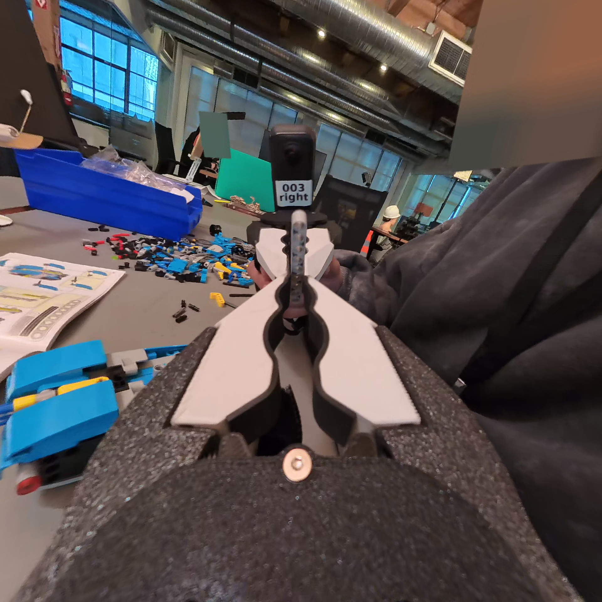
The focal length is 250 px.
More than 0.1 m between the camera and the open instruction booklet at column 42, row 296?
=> Yes
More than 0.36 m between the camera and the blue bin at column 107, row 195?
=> Yes
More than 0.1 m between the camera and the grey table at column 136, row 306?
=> Yes
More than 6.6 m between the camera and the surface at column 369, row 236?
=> No
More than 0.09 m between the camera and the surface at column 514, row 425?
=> Yes
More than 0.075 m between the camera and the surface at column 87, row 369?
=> Yes
